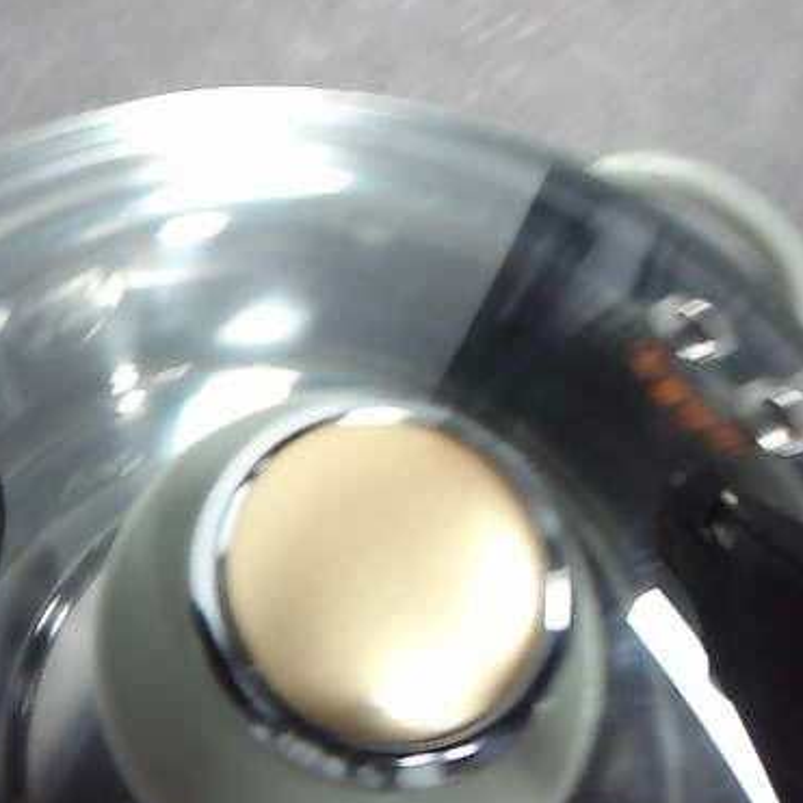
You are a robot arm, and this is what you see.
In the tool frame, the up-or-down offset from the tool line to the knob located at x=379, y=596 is 0.006 m down.
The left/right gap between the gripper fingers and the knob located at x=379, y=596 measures 0.005 m right.
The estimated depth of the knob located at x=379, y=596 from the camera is 0.123 m.
